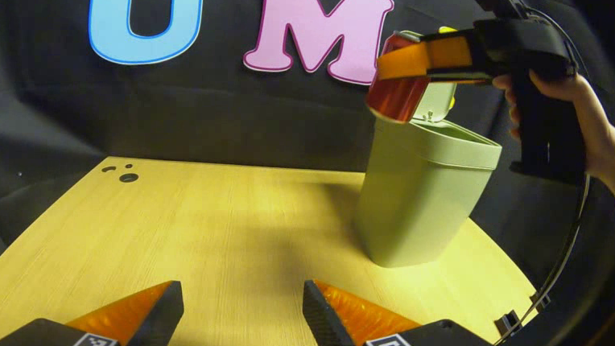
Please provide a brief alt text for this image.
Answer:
Gripper holding a red can above a bin
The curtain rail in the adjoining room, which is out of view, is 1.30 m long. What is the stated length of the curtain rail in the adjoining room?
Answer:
1.30 m
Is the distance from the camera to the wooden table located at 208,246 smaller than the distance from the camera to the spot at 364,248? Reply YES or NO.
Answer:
YES.
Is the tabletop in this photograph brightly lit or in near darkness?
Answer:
The tabletop is brightly lit.
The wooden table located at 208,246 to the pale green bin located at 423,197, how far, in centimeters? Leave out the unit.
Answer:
37.2
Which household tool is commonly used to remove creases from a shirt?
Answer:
A clothes iron
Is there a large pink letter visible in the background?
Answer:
Yes, a large pink letter is visible in the background.
